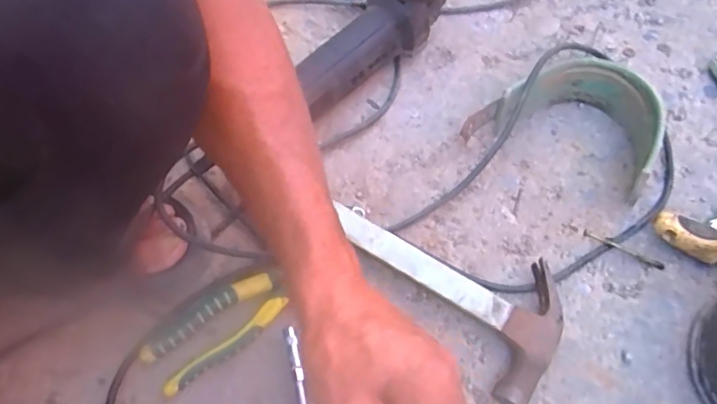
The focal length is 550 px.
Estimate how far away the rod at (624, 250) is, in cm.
53.2
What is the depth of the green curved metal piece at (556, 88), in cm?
57.1
